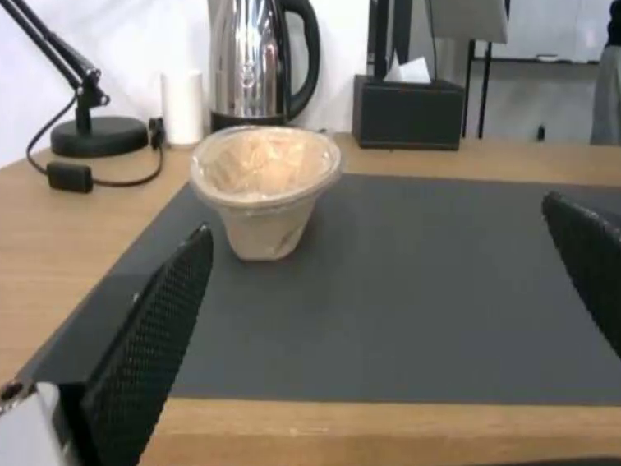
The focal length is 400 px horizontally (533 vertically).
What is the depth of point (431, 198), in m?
0.540
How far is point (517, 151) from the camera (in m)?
0.800
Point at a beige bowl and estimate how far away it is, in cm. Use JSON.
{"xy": [261, 174], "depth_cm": 46.8}
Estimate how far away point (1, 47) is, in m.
0.830
